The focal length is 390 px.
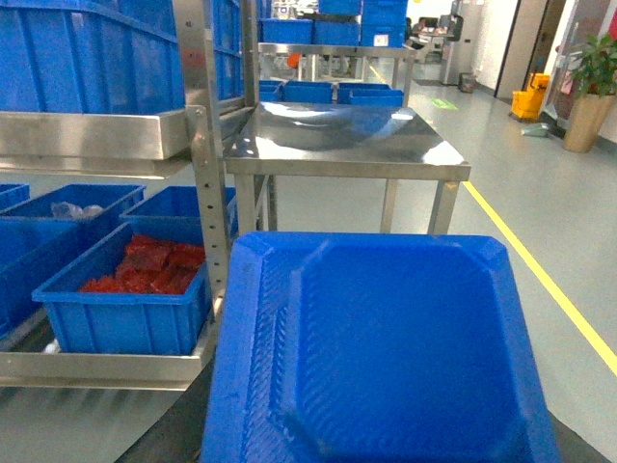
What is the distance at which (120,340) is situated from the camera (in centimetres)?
91.4

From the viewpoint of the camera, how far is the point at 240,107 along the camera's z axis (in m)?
1.30

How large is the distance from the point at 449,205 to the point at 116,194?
142.4 cm

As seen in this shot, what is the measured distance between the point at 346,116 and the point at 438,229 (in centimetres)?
51.7

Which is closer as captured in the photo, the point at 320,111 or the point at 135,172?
the point at 135,172

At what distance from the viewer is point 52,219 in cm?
124.4

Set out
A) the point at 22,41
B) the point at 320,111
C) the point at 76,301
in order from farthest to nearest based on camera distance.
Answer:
the point at 320,111 → the point at 76,301 → the point at 22,41

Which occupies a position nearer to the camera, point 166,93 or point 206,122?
point 206,122

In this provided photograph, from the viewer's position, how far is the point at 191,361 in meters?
0.91

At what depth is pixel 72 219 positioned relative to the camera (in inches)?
49.90

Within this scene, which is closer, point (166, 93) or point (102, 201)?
point (166, 93)

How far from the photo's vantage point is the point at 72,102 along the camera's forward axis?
609mm

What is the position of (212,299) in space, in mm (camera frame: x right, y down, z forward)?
(-259, 144, 969)

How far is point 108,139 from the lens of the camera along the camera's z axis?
61.9cm

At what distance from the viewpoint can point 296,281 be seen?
0.08m

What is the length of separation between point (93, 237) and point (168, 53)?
2.517ft

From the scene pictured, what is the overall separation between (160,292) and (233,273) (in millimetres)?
1058

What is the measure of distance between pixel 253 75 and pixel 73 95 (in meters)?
0.79

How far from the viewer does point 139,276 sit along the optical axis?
1.10m

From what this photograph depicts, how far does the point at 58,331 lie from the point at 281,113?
0.87m

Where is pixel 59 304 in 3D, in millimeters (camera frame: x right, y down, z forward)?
(-578, 140, 870)

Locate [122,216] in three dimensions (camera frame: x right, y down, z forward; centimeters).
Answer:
(-64.3, -8.4, 128.7)

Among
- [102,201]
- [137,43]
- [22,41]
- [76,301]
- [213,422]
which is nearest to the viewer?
[213,422]
